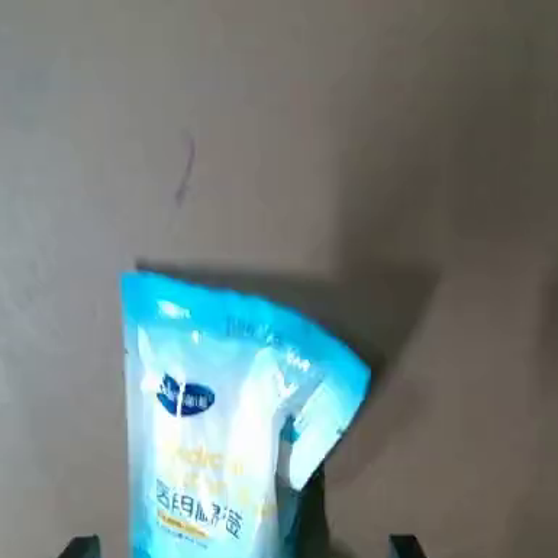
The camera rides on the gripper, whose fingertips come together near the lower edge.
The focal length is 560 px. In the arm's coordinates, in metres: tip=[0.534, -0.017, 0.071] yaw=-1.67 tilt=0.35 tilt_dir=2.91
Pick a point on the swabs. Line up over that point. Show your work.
Swabs: pixel (229, 464)
Where the gripper would land: (263, 438)
Error right in the picture ≈ -0.013 m
Error up in the picture ≈ -0.013 m
Picture right, in the arm's axes = (cos(yaw), sin(yaw)) = (cos(-1.67), sin(-1.67)) = (-0.099, -0.995)
Picture up, in the arm's axes = (-sin(yaw), cos(yaw)) = (0.995, -0.099)
Move = error right × picture right + error up × picture up = -0.013 × (-0.099, -0.995) + (-0.013) × (0.995, -0.099) = (-0.012, 0.014) m
New position = tip + move = (0.534, -0.017) + (-0.012, 0.014) = (0.522, -0.003) m
Distance to move = √((-0.012)² + 0.014²) = 0.018 m
Lined up to begin with (within 0.02 m)? 0.018 < 0.02, so yes
